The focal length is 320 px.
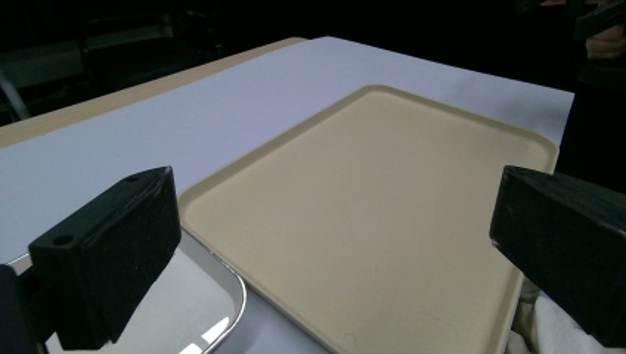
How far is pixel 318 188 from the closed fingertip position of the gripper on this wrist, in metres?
0.205

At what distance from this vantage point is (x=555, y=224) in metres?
0.071

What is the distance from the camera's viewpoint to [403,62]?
63.5 cm

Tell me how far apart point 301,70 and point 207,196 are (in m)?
0.354

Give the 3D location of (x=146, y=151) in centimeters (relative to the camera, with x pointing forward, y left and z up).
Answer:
(35.6, 18.6, 2.9)

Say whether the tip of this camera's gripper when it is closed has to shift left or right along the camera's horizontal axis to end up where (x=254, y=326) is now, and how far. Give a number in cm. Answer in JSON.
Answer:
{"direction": "left", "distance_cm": 4.8}

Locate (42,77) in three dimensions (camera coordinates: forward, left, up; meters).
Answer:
(1.134, 0.967, 0.357)

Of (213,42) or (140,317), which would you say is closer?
(140,317)

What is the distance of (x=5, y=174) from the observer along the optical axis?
31.5 centimetres

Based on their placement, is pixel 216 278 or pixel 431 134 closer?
pixel 216 278

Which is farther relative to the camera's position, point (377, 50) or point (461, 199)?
point (377, 50)

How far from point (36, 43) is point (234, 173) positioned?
1294mm

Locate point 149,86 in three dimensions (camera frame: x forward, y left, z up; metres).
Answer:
(0.505, 0.259, 0.144)

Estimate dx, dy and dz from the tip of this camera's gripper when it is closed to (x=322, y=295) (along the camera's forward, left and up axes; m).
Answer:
(0.113, 0.003, -0.081)

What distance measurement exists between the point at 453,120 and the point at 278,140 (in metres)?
0.253

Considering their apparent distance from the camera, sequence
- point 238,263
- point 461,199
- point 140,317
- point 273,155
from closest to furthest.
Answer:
1. point 140,317
2. point 238,263
3. point 461,199
4. point 273,155

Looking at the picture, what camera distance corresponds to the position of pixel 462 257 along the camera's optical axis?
0.262 metres

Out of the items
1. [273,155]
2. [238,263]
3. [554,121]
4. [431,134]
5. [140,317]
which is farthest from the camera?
[554,121]

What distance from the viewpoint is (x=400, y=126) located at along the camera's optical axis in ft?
1.399

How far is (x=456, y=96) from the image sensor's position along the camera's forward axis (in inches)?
20.40

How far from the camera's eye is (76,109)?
44.1 centimetres

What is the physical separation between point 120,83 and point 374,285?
1184mm

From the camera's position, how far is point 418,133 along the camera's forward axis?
1.362 ft

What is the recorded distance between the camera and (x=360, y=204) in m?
0.303

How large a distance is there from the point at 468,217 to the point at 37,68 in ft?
4.725

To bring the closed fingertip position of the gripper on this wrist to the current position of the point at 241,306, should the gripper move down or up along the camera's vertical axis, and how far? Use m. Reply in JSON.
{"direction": "down", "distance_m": 0.081}

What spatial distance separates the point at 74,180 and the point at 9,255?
0.292ft
